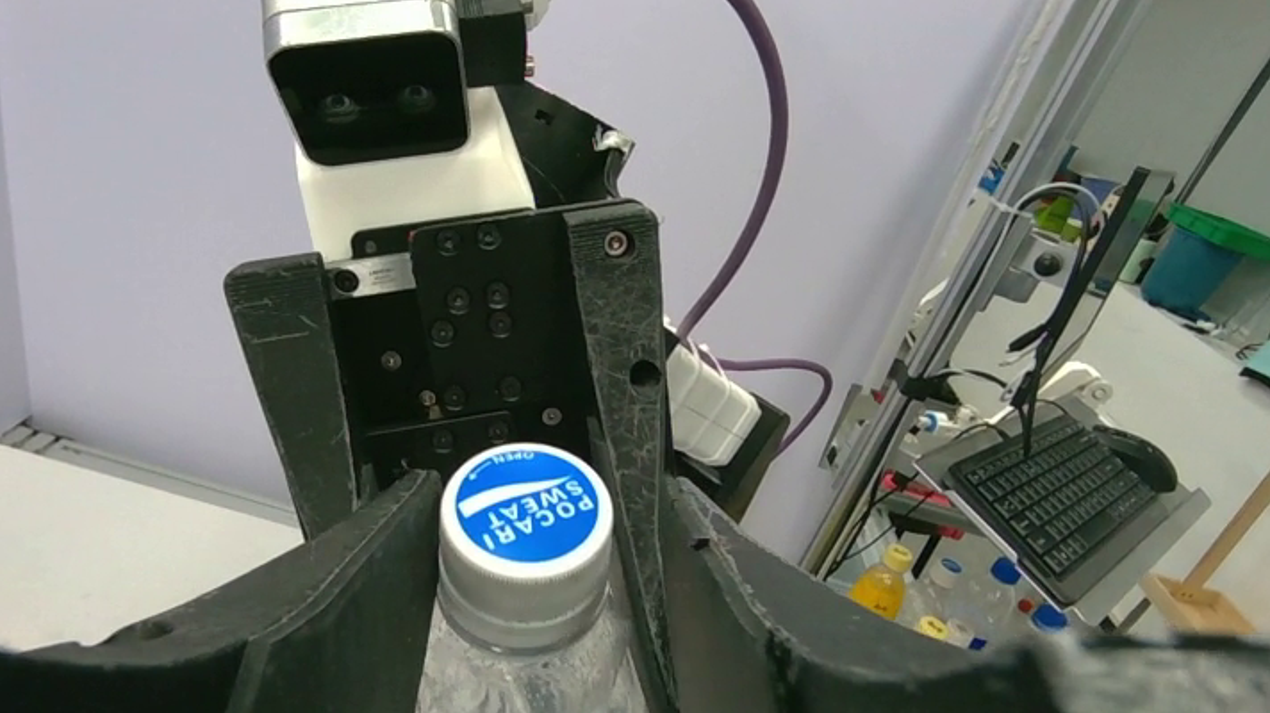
hey, quick one: if someone slid the bottle cap at pixel x=899, y=557 over to the blue label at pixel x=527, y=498, would it be getting closer to the camera or farther from it?
(a) closer
(b) farther
a
Assess: is the blue label narrow enough for a finger spread of 0.4 in?
(a) No
(b) Yes
a
To get the bottle cap at pixel x=899, y=557 over to the blue label, would it have to go right or left in the image?
(a) left
(b) right
a
